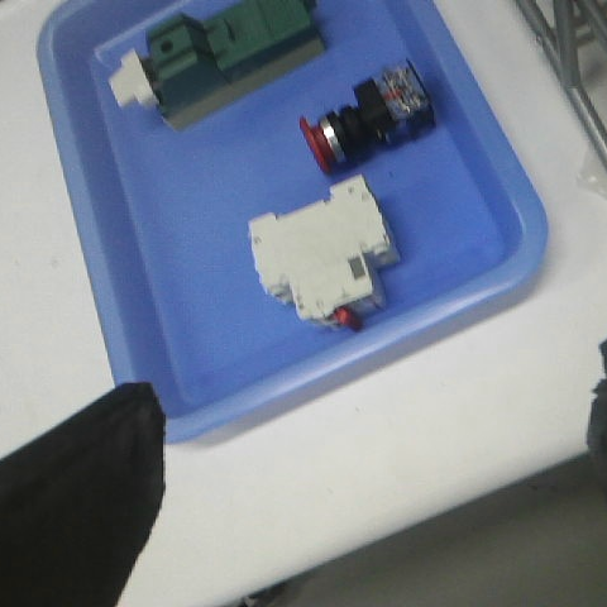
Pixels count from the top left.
> Need the left-right offset of the white switch wrt the fingertips.
left: 27mm
> Need the left-right offset of the blue tray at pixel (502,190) wrt the fingertips.
right: 71mm
> Need the left-right offset of the green block wrt the fingertips.
left: 84mm
> Need the left-right offset of the button wrt the fingertips.
left: 2mm
> How far from the camera would you say the green block is?
383mm
> Give the up/down error between the gripper's forward axis and the button, measured in the wrist camera view.
up: 35mm
> Would the blue tray remain out ahead of the end effector after it moves 300mm forward? Write 1 for yes and 0 for no.
0
> To aim straight at the green block, how far up or down in the end effector's frame should the gripper travel?
up: 66mm
